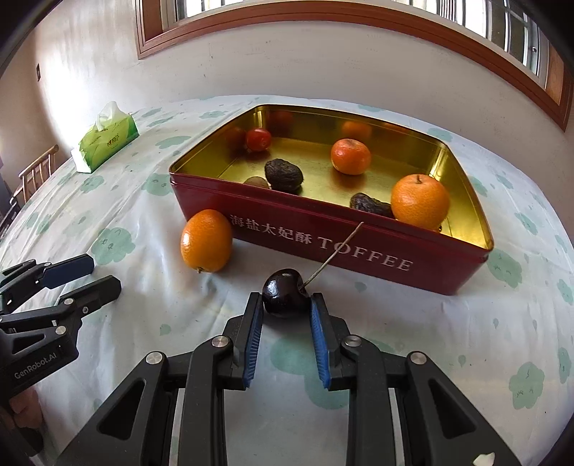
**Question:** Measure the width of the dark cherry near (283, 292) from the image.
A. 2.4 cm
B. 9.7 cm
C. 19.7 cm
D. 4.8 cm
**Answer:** A.

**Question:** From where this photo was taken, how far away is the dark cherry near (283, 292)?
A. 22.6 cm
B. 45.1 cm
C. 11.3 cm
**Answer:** C.

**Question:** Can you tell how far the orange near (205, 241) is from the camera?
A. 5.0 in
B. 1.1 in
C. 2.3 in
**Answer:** A.

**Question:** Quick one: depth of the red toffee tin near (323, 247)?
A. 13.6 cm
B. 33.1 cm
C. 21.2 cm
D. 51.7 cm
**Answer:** A.

